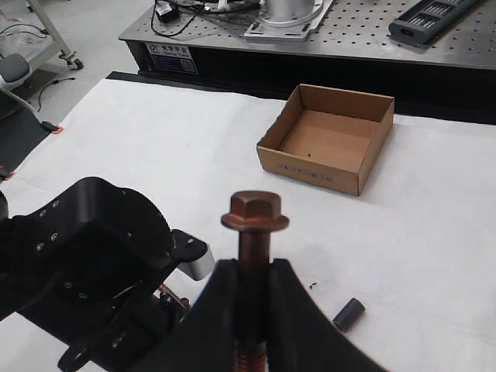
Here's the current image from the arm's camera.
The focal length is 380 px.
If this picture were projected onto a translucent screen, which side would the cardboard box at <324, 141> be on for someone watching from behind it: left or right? Left
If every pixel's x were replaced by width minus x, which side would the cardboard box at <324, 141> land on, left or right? Left
